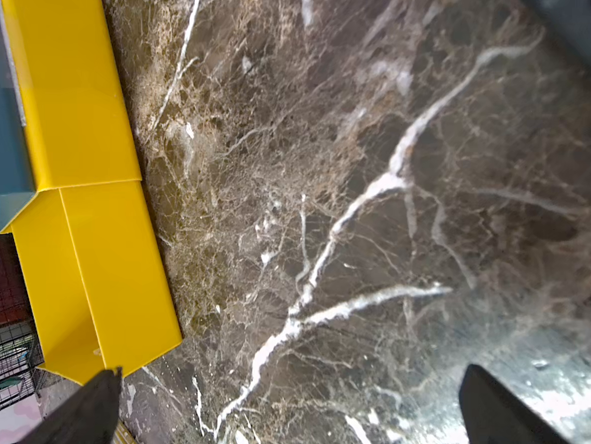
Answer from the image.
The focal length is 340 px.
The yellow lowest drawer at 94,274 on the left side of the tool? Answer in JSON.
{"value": true}

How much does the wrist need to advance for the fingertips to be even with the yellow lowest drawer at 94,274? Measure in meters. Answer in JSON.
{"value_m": 0.127}

